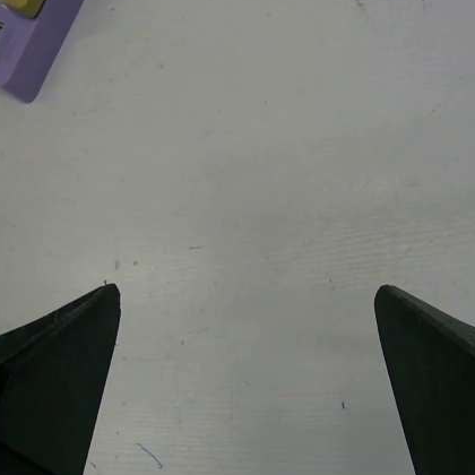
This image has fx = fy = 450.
Q: If the camera rolled a full turn around its lens axis, which side of the image would the purple power strip at (11, 58) be on, right or left?
A: left
Q: Measuring x from the photo's centre, increasing to the right, is the purple power strip at (11, 58)'s horizontal error negative or positive?
A: negative
